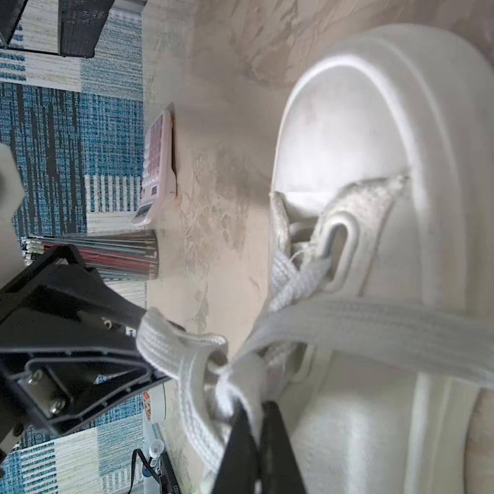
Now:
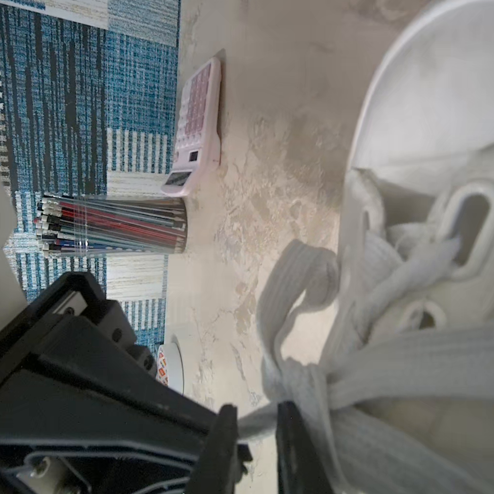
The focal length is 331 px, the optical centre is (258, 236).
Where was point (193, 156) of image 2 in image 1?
[154, 190]
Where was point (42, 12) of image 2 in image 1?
[23, 83]
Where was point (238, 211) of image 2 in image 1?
[191, 231]
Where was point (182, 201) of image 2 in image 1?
[153, 232]
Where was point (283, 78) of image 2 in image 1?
[209, 122]
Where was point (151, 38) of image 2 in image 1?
[120, 95]
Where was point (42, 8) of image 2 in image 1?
[23, 79]
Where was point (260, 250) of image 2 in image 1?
[207, 259]
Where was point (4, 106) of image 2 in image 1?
out of view
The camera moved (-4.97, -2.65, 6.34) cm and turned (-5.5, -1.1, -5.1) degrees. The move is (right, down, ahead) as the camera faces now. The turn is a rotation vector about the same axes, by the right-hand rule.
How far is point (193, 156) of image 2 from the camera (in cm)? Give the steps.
Same point in image 1: (154, 190)
Lens distortion: small
Corrected for the turn = (154, 190) rotated by (5.5, 1.1, 5.1) degrees = (165, 148)
Shift in x = 165 - 193 = -28 px
Pixels from centre = 165 - 258 = -93 px
Depth = (focal length · move right - pixels from centre · move ahead) / shift = (331 · (-4.97) - (-93) · 6.34) / (-28) = (-1645.07 - (-589.62)) / (-28) = -1055.45 / (-28) = 37.7 cm
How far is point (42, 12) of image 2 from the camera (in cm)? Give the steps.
Same point in image 1: (23, 83)
Lens distortion: small, but non-square pixels can throw off triangulation
Depth ≈ 48.7 cm
